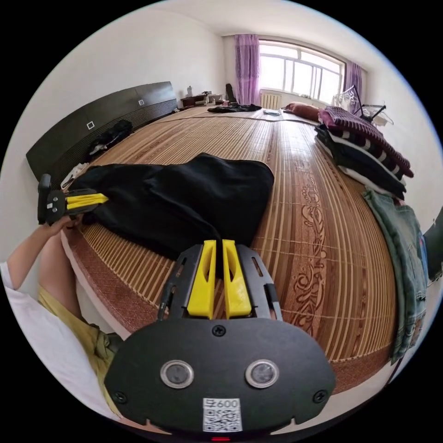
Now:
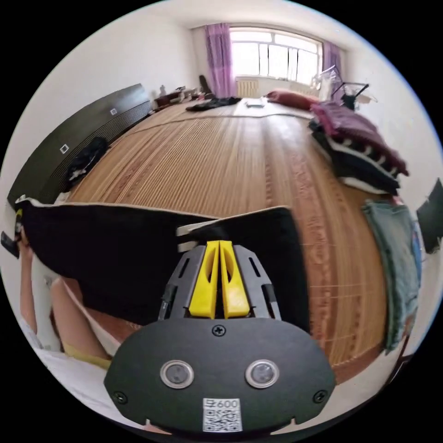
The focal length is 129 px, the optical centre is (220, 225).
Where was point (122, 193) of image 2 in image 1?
[137, 161]
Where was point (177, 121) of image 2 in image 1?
[197, 117]
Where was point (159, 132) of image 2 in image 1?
[180, 124]
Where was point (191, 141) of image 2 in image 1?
[207, 131]
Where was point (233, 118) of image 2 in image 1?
[249, 119]
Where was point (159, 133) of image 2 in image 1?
[180, 124]
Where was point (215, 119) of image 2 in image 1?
[232, 119]
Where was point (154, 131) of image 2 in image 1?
[176, 123]
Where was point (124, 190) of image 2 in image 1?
[139, 160]
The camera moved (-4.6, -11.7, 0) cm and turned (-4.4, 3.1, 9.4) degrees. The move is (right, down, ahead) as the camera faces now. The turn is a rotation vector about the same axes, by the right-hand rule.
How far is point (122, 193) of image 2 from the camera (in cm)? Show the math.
Same point in image 1: (137, 161)
Lens distortion: too large to triangulate
Depth ≈ 41.3 cm
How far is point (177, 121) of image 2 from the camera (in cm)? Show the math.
Same point in image 1: (197, 117)
Lens distortion: too large to triangulate
Depth ≈ 74.8 cm
